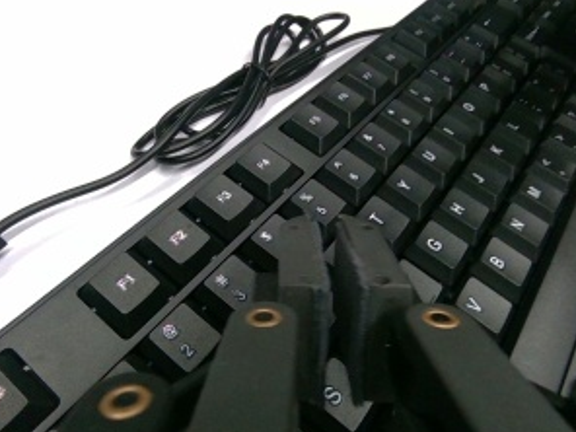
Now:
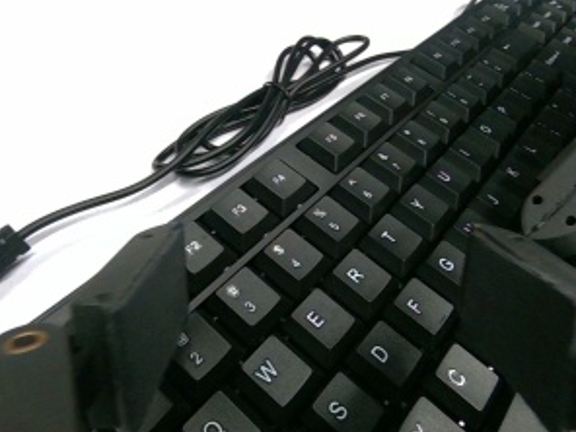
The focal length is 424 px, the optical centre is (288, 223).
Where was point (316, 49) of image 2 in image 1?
[295, 28]
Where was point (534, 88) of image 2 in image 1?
[515, 64]
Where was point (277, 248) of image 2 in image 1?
[264, 234]
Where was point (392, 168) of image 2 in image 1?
[376, 149]
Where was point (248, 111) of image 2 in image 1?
[228, 94]
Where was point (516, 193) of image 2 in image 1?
[501, 170]
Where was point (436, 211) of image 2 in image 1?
[423, 191]
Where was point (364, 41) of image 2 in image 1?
[344, 19]
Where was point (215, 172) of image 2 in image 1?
[196, 158]
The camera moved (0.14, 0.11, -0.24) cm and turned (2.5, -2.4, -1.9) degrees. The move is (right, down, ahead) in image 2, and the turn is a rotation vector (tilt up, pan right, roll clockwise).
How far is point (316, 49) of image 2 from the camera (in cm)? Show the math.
Match in image 1: (295, 28)
Lens distortion: small
Without the rotation = (295, 28) rotated by (-2.5, 2.4, 1.9) degrees = (319, 50)
Parallax in x = 319 − 316 = 3 px, too small to triangulate
Depth by eye ≈ 22.7 cm
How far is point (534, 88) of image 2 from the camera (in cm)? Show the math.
Match in image 1: (515, 64)
Lens distortion: small
Without the rotation = (515, 64) rotated by (-2.5, 2.4, 1.9) degrees = (540, 89)
Parallax in x = 540 − 534 = 6 px, too small to triangulate
Depth by eye ≈ 19.8 cm
